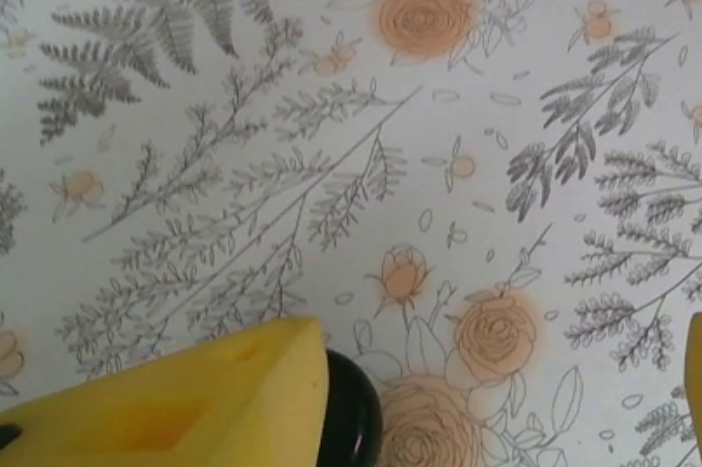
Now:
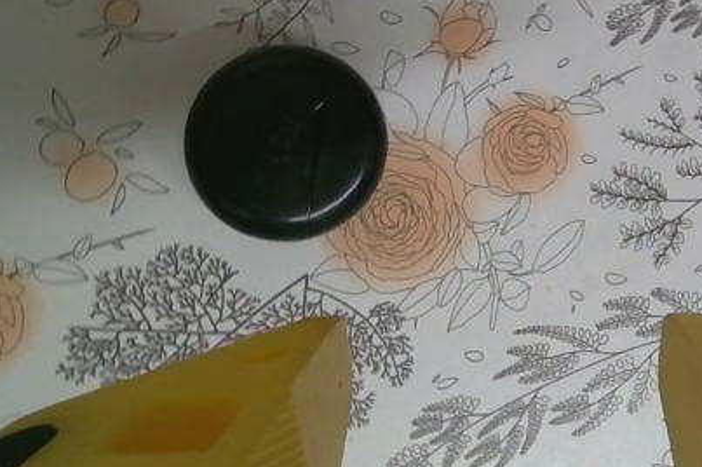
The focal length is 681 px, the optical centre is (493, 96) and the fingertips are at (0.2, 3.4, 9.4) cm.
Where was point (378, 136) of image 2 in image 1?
[367, 396]
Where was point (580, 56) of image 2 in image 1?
[501, 243]
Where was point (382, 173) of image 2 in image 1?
[383, 423]
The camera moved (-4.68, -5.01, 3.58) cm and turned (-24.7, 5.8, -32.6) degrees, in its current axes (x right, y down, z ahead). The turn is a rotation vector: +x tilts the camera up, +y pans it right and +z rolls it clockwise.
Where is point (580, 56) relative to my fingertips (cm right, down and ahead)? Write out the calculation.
In image 1: (501, 243)
Lens distortion: small
Without the rotation = (501, 243) rotated by (24.7, -5.8, 32.6) degrees = (436, -79)
Shift in x = 436 - 580 = -144 px
Pixels from centre = 436 - 493 = -57 px
Depth = (focal length * move right - pixels from centre * move ahead) / shift = (681 * (-4.68) - (-57) * 3.58) / (-144) = (-3187.08 - (-204.06)) / (-144) = -2983.02 / (-144) = 20.7 cm
Right of the camera = (x - centre x) * depth / focal length = (580 - 493) * 20.7 / 681 = 2.6 cm
Down from the camera = (y - centre y) * depth / focal length = (56 - 96) * 20.7 / 681 = -1.2 cm
From the fingertips = (right, down, depth) - fingertips = (2.6, -1.2, 20.7) - (0.2, 3.4, 9.4) = (2.4, -4.6, 11.3) cm
Between the fingers? no
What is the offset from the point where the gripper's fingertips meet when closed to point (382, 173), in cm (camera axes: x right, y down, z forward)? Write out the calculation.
In image 1: (383, 423)
Lens distortion: small
Without the rotation = (383, 423) rotated by (24.7, -5.8, 32.6) degrees = (252, 5)
Shift in y = 5 - 173 = -168 px
Pixels from centre = 5 - 96 = -91 px
Depth = (focal length * move down - pixels from centre * move ahead) / shift = (681 * (-5.01) - (-91) * 3.58) / (-168) = (-3411.81 - (-325.78)) / (-168) = -3086.03 / (-168) = 18.4 cm
Right of the camera = (x - centre x) * depth / focal length = (382 - 493) * 18.4 / 681 = -3.0 cm
Down from the camera = (y - centre y) * depth / focal length = (173 - 96) * 18.4 / 681 = 2.1 cm
From the fingertips = (right, down, depth) - fingertips = (-3.0, 2.1, 18.4) - (0.2, 3.4, 9.4) = (-3.2, -1.3, 9.0) cm
Between the fingers? no
